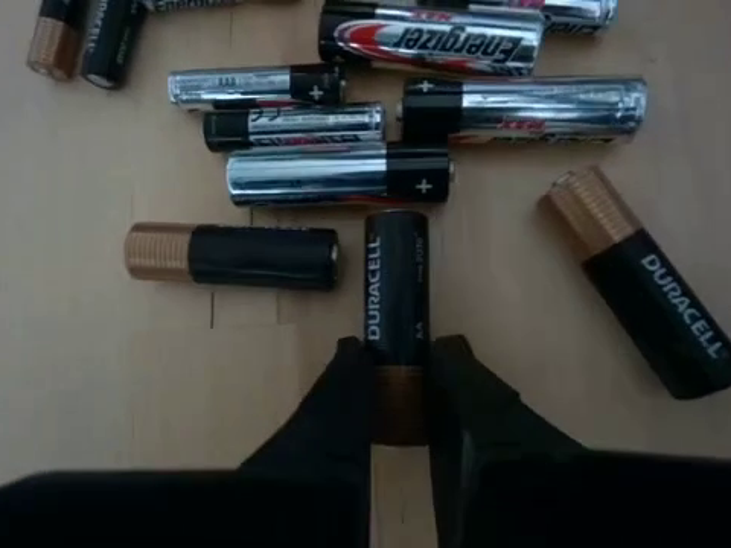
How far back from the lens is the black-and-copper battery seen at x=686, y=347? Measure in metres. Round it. 0.08 m
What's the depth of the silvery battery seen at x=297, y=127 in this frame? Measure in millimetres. 99 mm
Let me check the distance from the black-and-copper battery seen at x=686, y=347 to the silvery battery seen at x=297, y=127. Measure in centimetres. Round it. 8 cm
